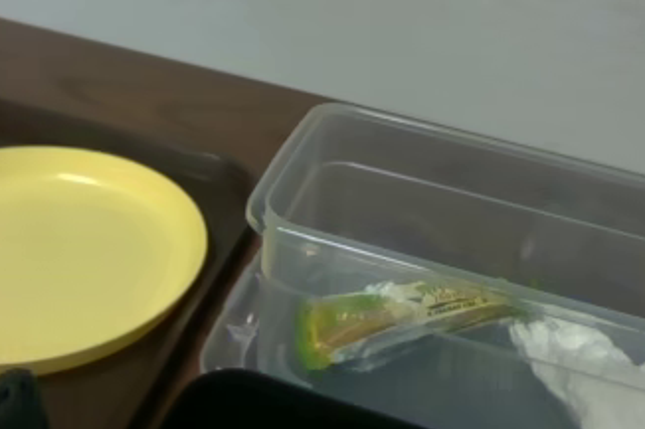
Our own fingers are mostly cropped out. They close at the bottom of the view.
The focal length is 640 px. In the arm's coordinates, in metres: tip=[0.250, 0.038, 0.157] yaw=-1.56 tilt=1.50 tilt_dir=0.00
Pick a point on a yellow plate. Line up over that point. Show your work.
Yellow plate: pixel (8, 259)
Spot straight below the gripper: below the image
Offset right in the image ≈ -0.162 m
Offset up in the image ≈ 0.216 m
Image right, in the arm's axes = (cos(yaw), sin(yaw)) = (cos(-1.56), sin(-1.56)) = (0.011, -1.000)
Image up, in the arm's axes = (-sin(yaw), cos(yaw)) = (1.000, 0.011)
Move = offset right × image right + offset up × image up = -0.162 × (0.011, -1.000) + 0.216 × (1.000, 0.011) = (0.214, 0.164) m
Goal = tip + move = (0.250, 0.038) + (0.214, 0.164) = (0.464, 0.202) m
Distance to move = √(0.214² + 0.164²) = 0.270 m
Lined up to begin with (within 0.02 m)? 0.270 ≥ 0.02, so no
